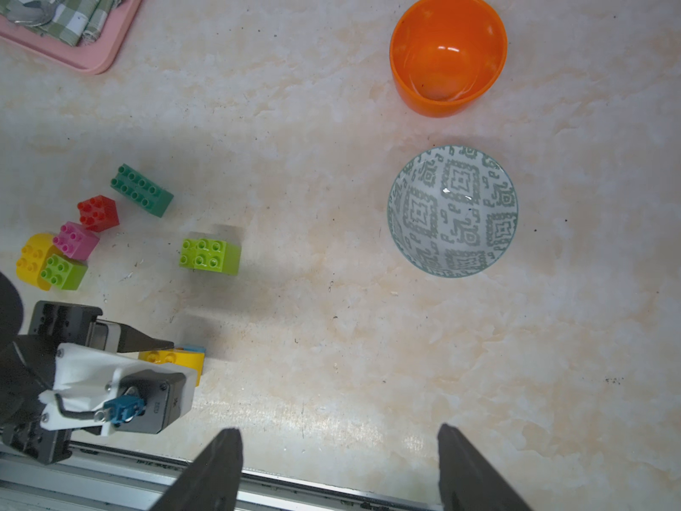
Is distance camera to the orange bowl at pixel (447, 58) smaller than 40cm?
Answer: yep
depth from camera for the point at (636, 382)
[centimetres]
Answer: 27.5
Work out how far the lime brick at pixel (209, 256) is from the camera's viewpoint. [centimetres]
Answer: 30.8
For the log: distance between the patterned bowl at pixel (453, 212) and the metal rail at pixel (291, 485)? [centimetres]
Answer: 32.4
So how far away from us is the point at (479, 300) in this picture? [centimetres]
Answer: 30.0
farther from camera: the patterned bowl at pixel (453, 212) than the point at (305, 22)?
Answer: nope
